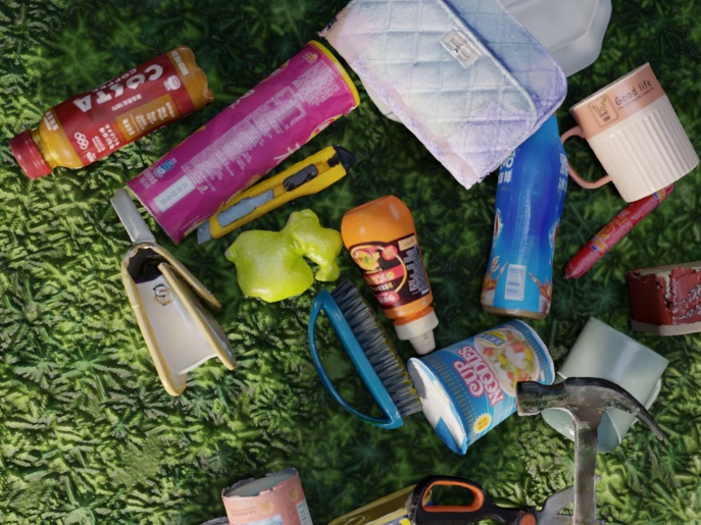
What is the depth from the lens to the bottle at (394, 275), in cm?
86.1
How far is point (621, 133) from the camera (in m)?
0.852
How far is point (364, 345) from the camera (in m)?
0.825
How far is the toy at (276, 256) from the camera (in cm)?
85.6
